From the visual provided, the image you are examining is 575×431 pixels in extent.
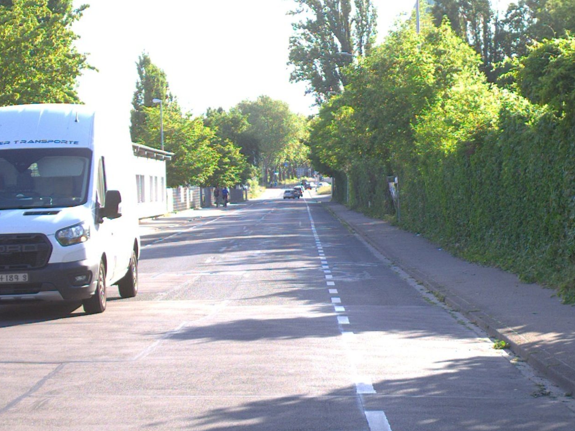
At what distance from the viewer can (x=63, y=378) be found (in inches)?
535

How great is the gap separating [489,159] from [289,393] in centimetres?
2128

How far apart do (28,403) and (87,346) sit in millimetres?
4169

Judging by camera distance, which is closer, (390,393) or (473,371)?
(390,393)

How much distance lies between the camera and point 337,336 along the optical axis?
16953 millimetres

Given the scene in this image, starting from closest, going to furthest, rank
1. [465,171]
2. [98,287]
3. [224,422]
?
1. [224,422]
2. [98,287]
3. [465,171]

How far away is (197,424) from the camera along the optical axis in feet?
35.2

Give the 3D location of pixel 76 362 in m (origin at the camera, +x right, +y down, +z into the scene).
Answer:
(-1.94, 1.34, 14.61)

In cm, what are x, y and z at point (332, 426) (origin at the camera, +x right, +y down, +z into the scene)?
(30, 139, 1051)

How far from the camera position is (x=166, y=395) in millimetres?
12324

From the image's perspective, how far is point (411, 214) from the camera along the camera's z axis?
6408 cm

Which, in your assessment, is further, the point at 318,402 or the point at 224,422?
the point at 318,402

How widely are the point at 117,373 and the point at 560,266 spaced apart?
1162 centimetres

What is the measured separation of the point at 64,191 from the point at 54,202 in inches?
44.5

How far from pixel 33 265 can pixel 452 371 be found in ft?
23.9

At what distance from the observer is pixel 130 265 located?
20659 mm

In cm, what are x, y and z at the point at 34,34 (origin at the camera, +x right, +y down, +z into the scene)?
(-735, -524, 4634)

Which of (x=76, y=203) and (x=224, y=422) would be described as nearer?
(x=224, y=422)

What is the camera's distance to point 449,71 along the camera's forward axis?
50.3 metres

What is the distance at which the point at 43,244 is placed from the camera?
1938 cm

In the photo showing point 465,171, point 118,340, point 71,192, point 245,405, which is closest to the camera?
point 245,405

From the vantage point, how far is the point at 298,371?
1365cm

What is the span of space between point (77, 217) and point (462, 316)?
497 cm
